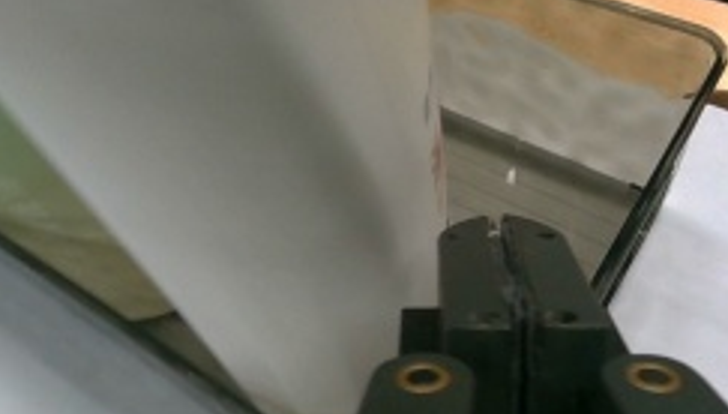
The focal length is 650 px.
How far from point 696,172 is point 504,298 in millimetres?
188

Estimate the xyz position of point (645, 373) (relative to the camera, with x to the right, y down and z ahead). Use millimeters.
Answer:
(31, 18, 68)

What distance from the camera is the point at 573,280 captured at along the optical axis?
8.8 centimetres

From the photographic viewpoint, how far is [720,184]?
9.16 inches

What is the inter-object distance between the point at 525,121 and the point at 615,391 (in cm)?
19.6

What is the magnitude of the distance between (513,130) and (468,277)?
0.582ft

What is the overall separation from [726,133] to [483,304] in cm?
21.2

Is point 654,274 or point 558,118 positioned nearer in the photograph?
point 654,274

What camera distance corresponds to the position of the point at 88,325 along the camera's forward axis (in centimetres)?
24.4

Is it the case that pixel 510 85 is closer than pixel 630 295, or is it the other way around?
pixel 630 295

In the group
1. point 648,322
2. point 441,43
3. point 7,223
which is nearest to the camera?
point 7,223

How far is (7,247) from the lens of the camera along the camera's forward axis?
170 millimetres

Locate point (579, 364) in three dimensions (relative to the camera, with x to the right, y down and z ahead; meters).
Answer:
(0.026, 0.019, 0.076)

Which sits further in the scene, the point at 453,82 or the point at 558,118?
the point at 453,82

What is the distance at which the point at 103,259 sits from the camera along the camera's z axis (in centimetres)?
19.9

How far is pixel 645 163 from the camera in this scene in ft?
0.737

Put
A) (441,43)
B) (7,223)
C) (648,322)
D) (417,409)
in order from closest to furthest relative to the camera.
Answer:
(417,409) < (7,223) < (648,322) < (441,43)

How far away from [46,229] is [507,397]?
0.491 feet

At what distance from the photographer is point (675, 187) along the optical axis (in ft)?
0.774

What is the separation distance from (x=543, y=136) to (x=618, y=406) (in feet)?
0.647

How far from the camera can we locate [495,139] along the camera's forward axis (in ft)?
0.854

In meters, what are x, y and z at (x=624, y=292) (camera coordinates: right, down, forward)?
(0.089, 0.029, 0.213)

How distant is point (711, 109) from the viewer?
25.5cm
